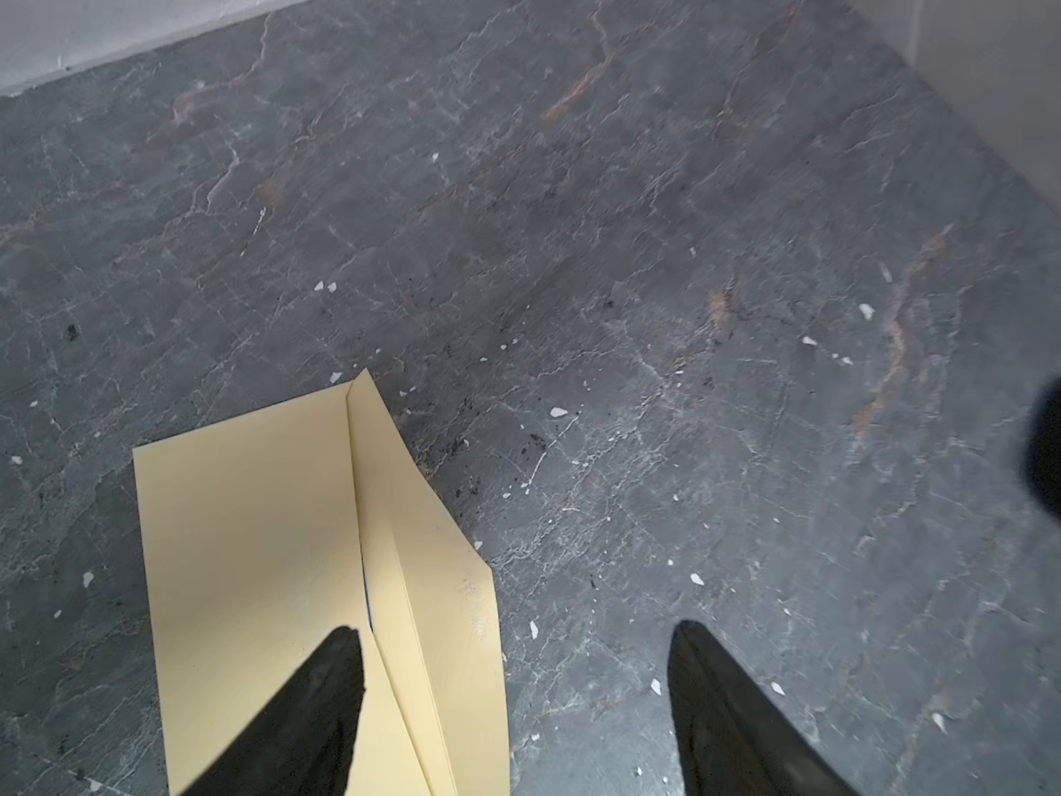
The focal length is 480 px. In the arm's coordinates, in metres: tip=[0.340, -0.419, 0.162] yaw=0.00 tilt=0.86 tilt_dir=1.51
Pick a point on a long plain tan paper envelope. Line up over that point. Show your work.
Long plain tan paper envelope: pixel (432, 600)
Spot straight below the gripper: (489, 623)
Offset right in the picture ≈ -0.027 m
Offset up in the picture ≈ 0.010 m
Picture right, in the arm's axes = (cos(yaw), sin(yaw)) = (cos(0.00), sin(0.00)) = (1.000, 0.000)
Picture up, in the arm's axes = (-sin(yaw), cos(yaw)) = (0.000, 1.000)
Move = offset right × picture right + offset up × picture up = -0.027 × (1.000, 0.000) + 0.010 × (0.000, 1.000) = (-0.027, 0.010) m
Goal = tip + move = (0.340, -0.419) + (-0.027, 0.010) = (0.313, -0.409) m
Length of the move = √((-0.027)² + 0.010²) = 0.029 m
Lined up before moving (within 0.02 m)? 0.029 ≥ 0.02, so no
